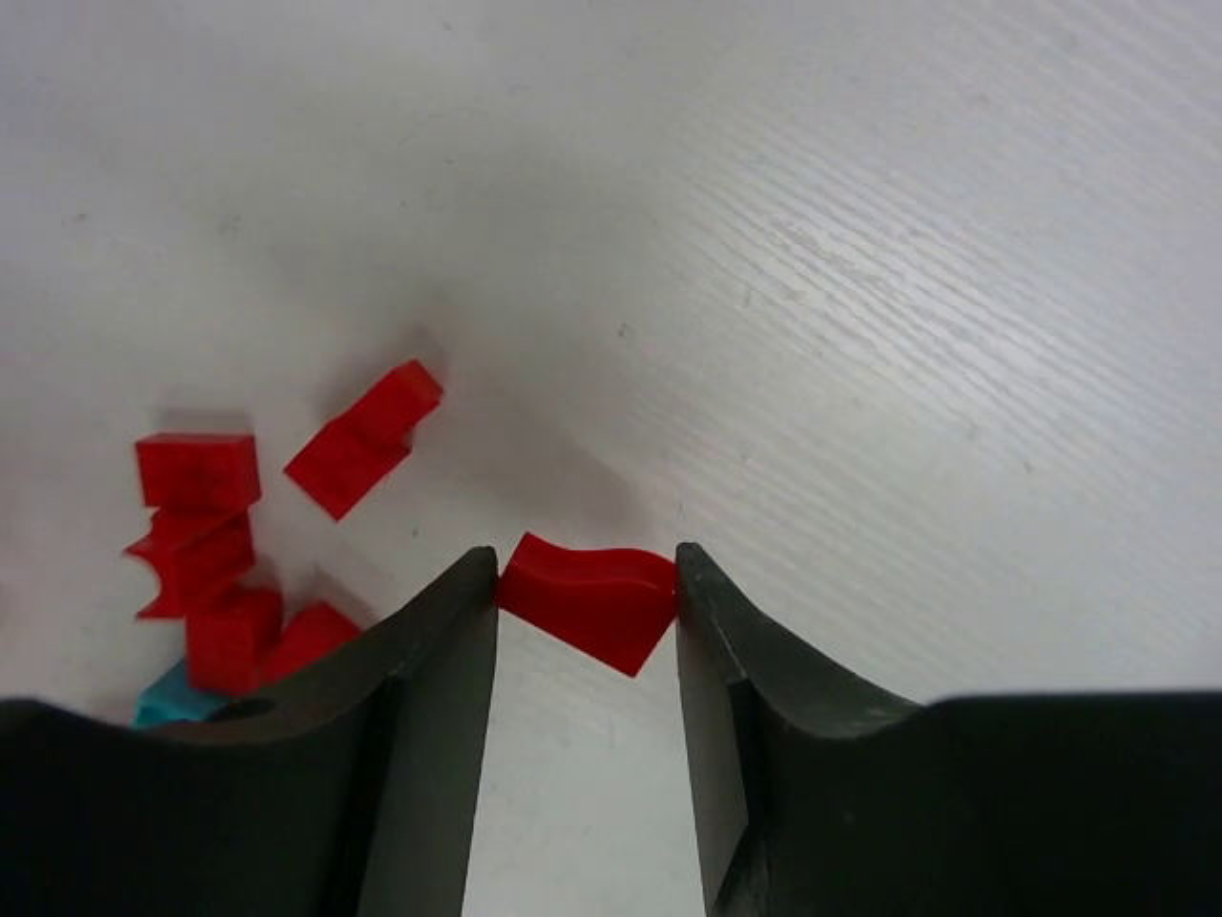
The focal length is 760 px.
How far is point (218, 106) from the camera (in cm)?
15.5
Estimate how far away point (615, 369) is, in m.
0.167
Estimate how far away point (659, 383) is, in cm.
16.8
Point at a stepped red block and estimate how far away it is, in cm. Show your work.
Pixel: (231, 635)
Endpoints: (188, 641), (273, 641)
Size in the image = 273 - 188 = 85 px
Physical size ~ 1.9 cm
Depth = focal length * physical size / size in the image = 760 * 1.9 / 85 = 17.0 cm
